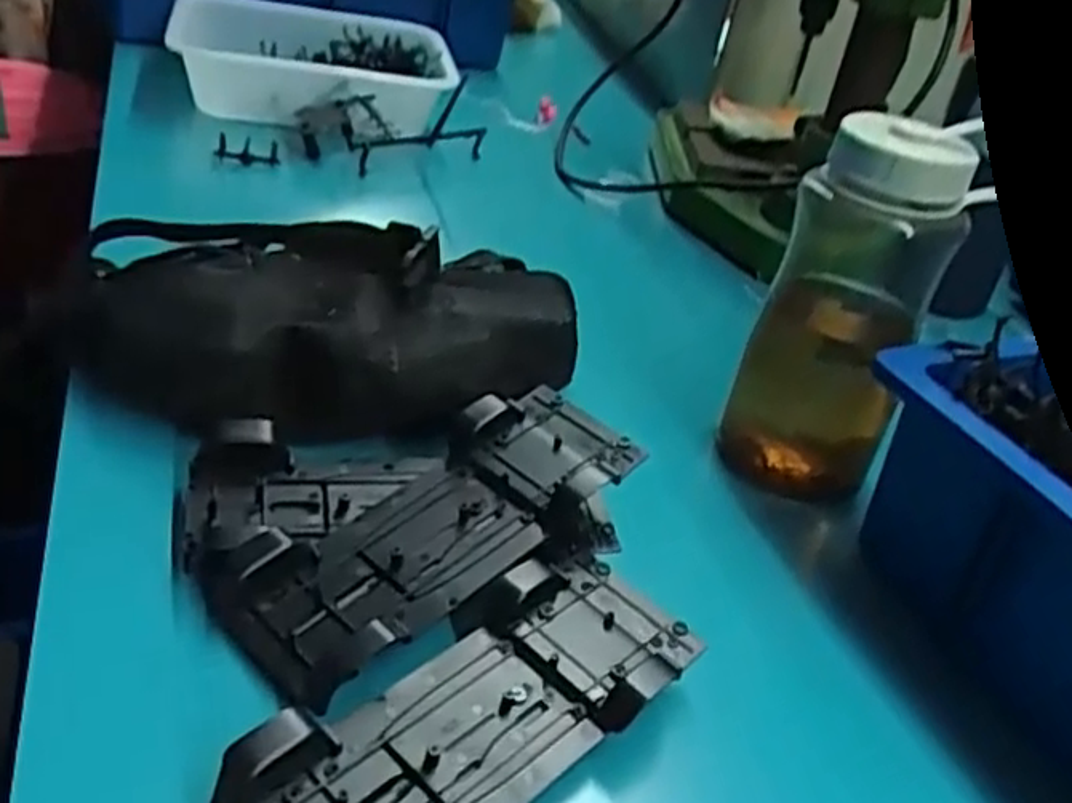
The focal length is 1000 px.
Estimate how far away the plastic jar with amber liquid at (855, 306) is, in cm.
54.9
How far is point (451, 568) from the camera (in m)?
0.43
